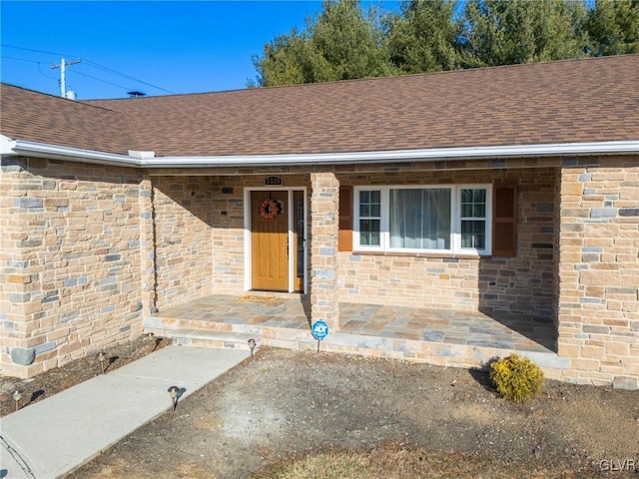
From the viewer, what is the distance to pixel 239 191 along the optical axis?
9750mm

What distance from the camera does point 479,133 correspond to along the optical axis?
652 cm

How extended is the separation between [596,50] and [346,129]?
14.3 m

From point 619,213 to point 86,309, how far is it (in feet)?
23.0

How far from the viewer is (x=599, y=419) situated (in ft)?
16.6

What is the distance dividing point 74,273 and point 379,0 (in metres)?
19.3

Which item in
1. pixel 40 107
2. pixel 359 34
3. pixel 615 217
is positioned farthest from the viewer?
pixel 359 34

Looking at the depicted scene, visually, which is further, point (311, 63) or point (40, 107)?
point (311, 63)

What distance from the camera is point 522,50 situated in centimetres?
1619

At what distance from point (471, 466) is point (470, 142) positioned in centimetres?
383

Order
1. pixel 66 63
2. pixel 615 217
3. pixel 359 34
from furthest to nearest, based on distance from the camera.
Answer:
pixel 66 63
pixel 359 34
pixel 615 217

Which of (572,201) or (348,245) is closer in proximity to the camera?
(572,201)

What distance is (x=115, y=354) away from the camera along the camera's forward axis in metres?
7.11

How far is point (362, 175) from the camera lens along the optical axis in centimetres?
888

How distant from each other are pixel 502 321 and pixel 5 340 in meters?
6.99

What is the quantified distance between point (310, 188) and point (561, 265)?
4735 millimetres

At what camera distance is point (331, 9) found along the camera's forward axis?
20.7 m

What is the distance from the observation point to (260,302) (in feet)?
30.1

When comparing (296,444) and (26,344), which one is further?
(26,344)

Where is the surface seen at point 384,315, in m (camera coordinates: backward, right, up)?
(-8.11, 1.08, -1.26)

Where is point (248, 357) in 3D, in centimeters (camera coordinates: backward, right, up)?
(-697, -101, -168)

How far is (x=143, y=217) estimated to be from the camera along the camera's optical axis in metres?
7.94

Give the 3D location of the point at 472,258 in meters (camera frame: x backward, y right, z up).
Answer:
(-8.30, 2.58, -0.33)
